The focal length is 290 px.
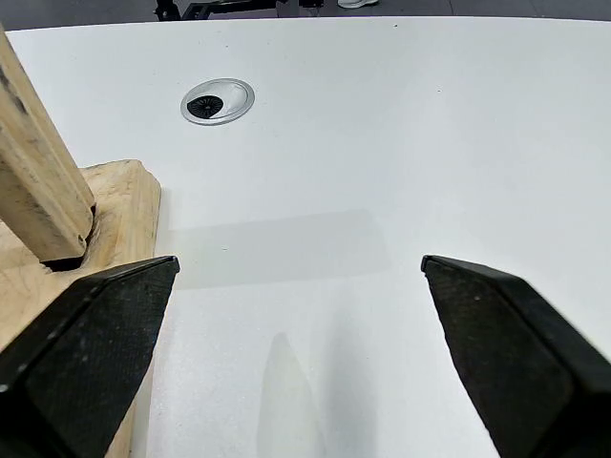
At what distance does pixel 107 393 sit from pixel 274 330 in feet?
0.271

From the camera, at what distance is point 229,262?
16.2 centimetres

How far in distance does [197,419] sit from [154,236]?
0.338 ft

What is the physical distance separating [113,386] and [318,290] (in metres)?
0.099

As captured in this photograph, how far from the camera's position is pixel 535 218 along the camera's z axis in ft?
0.533

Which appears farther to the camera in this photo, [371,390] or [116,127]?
[116,127]

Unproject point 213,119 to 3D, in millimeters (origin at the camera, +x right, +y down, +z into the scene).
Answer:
(-69, -100, 226)

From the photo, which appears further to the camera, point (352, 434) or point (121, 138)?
point (121, 138)

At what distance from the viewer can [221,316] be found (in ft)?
0.479

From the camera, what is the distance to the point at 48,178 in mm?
119

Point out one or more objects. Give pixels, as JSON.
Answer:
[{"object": "round cable grommet", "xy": [218, 100]}]

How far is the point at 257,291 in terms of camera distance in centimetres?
15.3

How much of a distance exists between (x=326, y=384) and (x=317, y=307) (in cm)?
3.5

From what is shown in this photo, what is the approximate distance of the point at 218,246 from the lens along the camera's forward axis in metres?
0.168

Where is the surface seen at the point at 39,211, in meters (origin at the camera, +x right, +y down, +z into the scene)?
(-0.105, -0.015, 0.116)

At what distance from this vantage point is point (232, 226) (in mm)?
175

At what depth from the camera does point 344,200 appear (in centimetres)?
17.9

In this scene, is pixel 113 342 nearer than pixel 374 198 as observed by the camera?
Yes
